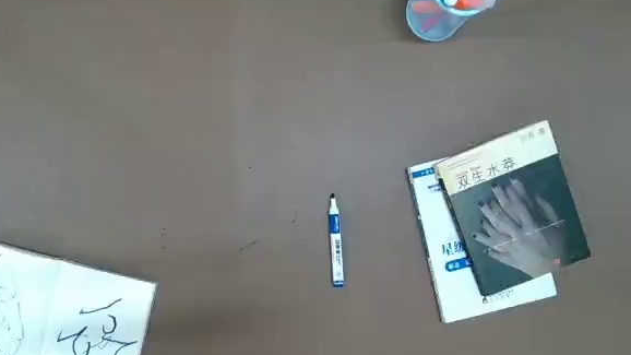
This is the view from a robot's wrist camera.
Width across the grey-hand book located at [518, 223], please. 0.161 m
Report the point-to-point distance between the marker located at [336, 241] and the grey-hand book located at [518, 223]. 0.260 m
The marker located at [336, 241] is how far from the camera? 0.617 m
